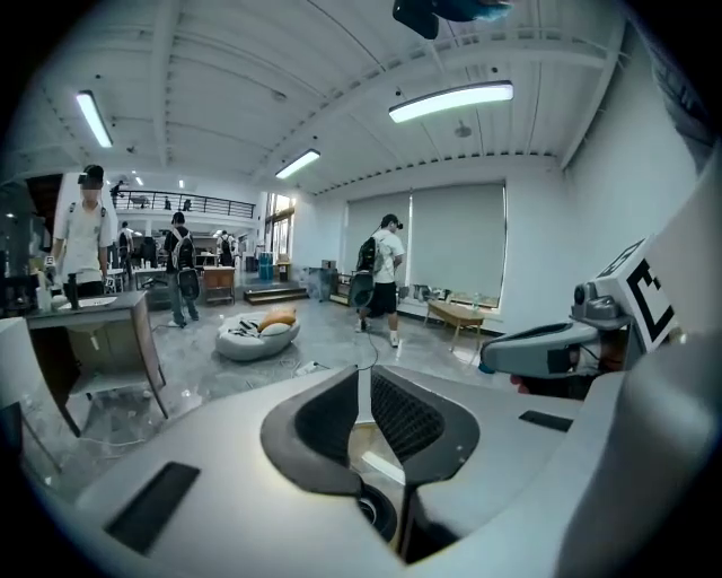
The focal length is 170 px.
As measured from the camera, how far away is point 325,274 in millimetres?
4111

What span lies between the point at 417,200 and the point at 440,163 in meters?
0.869

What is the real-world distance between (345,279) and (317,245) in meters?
1.465

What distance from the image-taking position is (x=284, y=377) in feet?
4.282

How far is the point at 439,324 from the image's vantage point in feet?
9.989

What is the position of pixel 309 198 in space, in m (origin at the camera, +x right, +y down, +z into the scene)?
(-1.589, -2.501, 4.548)

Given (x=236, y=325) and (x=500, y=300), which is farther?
(x=500, y=300)

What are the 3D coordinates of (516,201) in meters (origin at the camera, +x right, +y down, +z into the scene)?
(2.516, -1.369, 2.111)

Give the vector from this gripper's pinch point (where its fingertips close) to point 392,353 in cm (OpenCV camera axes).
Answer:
(32.3, 78.3, 183.0)

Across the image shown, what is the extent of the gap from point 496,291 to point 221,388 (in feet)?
12.623

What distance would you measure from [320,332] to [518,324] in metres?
3.185

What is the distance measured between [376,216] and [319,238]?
1.850 meters

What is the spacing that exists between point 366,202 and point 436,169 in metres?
1.845

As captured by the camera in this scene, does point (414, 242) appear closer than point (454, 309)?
No

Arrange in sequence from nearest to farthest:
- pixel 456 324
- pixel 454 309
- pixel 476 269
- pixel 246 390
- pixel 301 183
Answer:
pixel 246 390 < pixel 456 324 < pixel 454 309 < pixel 476 269 < pixel 301 183

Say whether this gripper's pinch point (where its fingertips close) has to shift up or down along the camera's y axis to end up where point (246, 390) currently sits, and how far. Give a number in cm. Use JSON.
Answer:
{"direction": "down", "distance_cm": 78.5}

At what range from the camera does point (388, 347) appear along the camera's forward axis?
83.19 inches

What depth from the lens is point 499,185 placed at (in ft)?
7.633

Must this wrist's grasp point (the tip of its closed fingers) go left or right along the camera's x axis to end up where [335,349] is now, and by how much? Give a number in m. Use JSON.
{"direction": "left", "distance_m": 0.346}

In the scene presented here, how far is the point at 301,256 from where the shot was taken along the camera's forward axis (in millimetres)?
5353

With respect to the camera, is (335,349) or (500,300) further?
(500,300)

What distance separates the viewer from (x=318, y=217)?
15.710ft

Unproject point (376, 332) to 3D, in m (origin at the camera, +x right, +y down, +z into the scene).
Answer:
(0.183, 0.746, 2.559)

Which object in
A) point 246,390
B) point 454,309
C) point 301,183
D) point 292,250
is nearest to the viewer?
point 246,390

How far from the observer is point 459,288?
9.763 ft

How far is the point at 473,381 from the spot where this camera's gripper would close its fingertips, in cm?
192.2

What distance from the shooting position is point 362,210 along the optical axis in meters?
4.098
